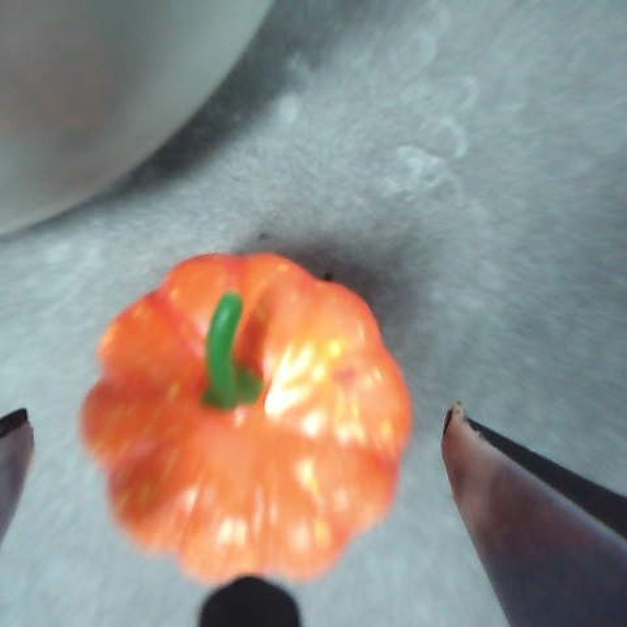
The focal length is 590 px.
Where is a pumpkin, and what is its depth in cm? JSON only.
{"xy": [246, 414], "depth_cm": 13.4}
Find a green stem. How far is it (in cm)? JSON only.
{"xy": [234, 385], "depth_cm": 13.0}
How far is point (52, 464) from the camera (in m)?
0.189
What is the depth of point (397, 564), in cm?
17.9
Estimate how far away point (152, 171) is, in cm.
19.4
